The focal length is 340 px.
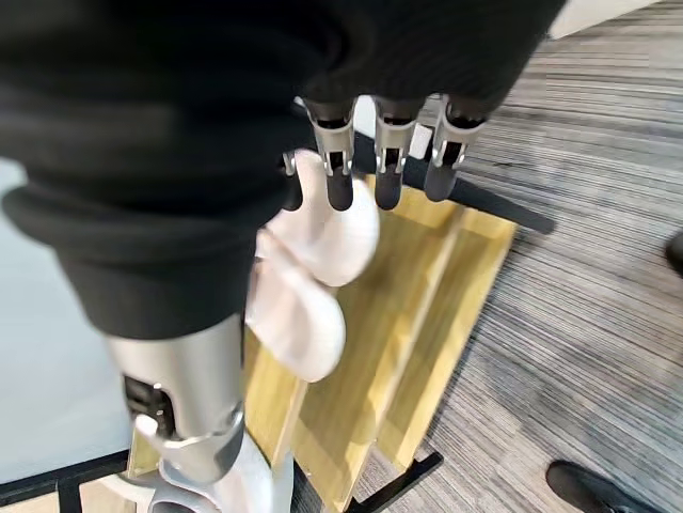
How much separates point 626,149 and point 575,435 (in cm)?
42.5

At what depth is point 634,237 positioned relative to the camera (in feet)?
1.545

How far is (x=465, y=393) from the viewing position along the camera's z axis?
0.621 m

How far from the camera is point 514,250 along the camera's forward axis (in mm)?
571

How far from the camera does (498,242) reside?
22.65 inches

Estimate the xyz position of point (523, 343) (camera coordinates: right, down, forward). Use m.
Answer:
(0.330, 0.119, 0.563)

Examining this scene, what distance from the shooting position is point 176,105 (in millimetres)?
41

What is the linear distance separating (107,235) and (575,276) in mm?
625

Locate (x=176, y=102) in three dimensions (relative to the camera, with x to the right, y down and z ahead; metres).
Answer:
(-0.018, -0.021, 0.041)

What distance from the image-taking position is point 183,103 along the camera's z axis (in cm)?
4.2

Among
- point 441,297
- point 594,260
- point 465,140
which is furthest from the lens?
point 441,297

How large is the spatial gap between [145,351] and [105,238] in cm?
2.2

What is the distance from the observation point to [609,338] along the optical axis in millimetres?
486

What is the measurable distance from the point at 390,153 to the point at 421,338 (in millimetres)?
578

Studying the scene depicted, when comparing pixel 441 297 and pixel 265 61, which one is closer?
pixel 265 61

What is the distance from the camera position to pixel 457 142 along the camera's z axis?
122 millimetres

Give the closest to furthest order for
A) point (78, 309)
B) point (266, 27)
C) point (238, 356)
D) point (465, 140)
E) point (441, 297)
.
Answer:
point (266, 27), point (238, 356), point (465, 140), point (78, 309), point (441, 297)

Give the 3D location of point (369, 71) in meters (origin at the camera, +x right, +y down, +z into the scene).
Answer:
(0.008, -0.034, 0.058)

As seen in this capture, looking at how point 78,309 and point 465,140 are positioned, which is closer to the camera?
point 465,140

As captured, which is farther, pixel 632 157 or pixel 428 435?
pixel 428 435

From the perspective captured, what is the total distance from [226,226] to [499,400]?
660mm

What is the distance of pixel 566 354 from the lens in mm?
522

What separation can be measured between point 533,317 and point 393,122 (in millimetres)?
552
